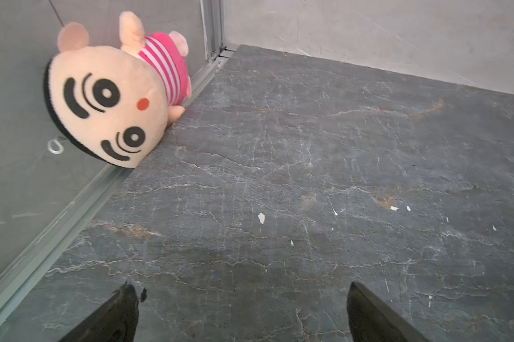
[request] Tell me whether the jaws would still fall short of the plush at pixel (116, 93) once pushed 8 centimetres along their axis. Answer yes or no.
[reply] Yes
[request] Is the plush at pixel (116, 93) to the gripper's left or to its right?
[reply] left
